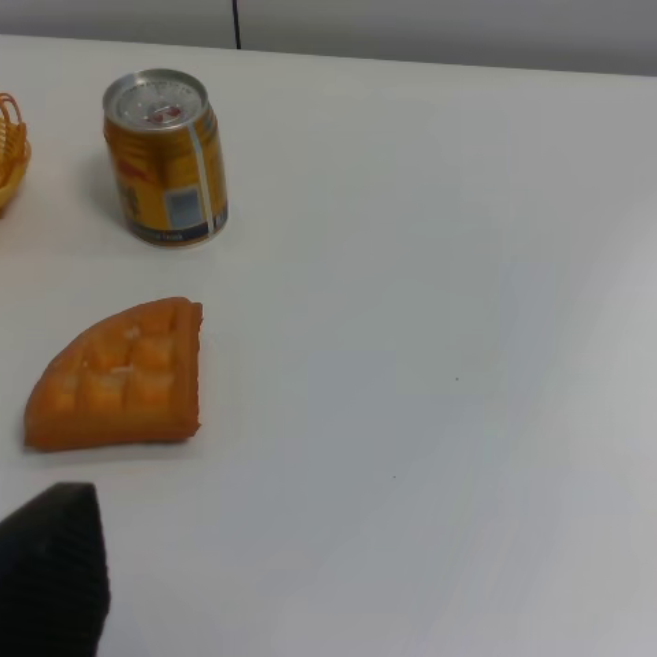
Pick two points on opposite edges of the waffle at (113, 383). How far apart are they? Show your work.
True span ≈ 7.0 cm
Edges: (109, 317), (118, 444)
Apparent span = √((118 − 109)² + (444 − 317)²) = 127 px
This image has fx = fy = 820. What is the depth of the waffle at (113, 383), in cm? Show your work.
Depth = focal length × true span ÷ apparent span = 820 × 7.0 ÷ 127 = 45.2 cm
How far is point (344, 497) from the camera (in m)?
0.422
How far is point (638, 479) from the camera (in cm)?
43.7
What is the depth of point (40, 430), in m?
0.412
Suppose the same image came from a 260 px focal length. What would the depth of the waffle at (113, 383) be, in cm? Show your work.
Depth = focal length × true span ÷ apparent span = 260 × 7.0 ÷ 127 = 14.3 cm
